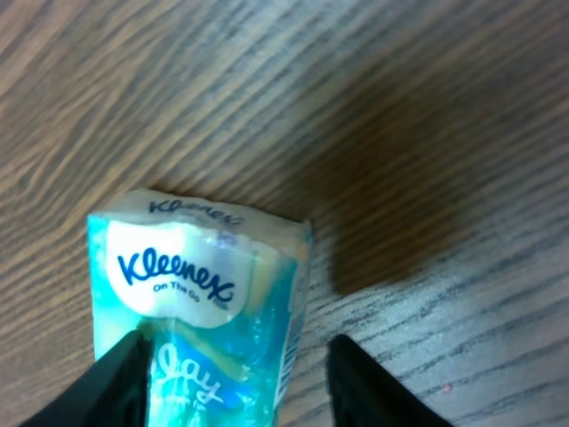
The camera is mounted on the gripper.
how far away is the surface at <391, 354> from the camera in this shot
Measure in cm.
Around 11.6 centimeters.
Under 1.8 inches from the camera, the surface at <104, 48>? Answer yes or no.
No.
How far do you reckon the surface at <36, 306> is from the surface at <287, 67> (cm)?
Around 12.5 centimeters.
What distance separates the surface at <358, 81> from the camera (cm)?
Around 9.1 centimeters.
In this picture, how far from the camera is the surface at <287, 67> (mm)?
Around 92 millimeters.
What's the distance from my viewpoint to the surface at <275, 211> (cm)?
Around 10.6 centimeters.
